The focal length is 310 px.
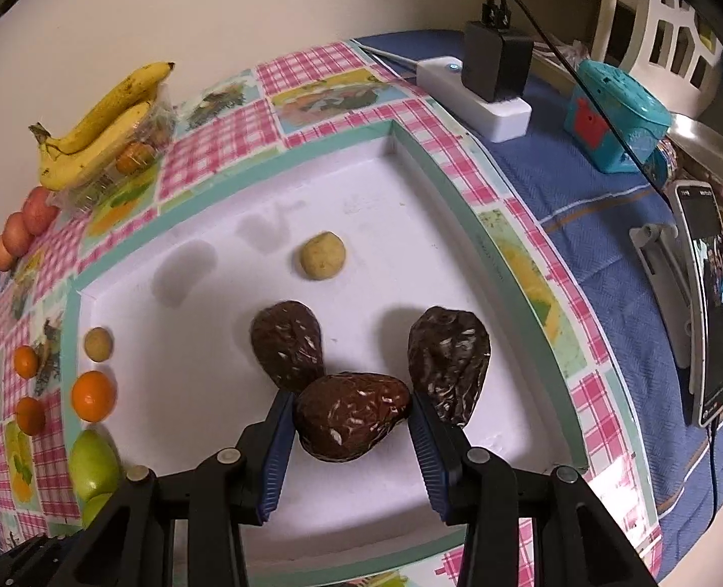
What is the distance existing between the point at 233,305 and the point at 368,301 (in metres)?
0.080

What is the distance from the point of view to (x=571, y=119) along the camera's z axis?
0.661 feet

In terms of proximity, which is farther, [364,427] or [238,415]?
[238,415]

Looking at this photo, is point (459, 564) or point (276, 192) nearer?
point (459, 564)

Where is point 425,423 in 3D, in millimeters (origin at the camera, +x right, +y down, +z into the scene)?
(21, 41, 92)

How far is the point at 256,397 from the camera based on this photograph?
5.84 inches

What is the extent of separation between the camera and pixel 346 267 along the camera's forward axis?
0.565 feet

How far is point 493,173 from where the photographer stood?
0.194m

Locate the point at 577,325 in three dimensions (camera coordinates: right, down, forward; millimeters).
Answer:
(125, 16, 146)

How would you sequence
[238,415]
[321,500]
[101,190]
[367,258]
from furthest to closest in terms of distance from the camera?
[101,190] → [367,258] → [238,415] → [321,500]

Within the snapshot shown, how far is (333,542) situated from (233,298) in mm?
147

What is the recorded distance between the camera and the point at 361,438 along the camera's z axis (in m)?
0.100

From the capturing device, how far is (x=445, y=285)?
16.1 centimetres

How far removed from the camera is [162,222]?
182 millimetres

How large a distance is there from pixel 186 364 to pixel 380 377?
12.1cm

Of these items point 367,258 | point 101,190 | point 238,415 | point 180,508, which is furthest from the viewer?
point 101,190

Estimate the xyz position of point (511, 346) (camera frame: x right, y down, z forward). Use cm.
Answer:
(7.6, 2.5, 14.1)

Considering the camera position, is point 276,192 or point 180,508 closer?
point 180,508

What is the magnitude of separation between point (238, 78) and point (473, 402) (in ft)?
1.476

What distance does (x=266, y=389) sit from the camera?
15.0 cm

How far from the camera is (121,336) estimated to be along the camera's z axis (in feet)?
0.577

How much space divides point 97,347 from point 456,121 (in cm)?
31.8

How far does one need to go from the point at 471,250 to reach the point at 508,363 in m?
0.062
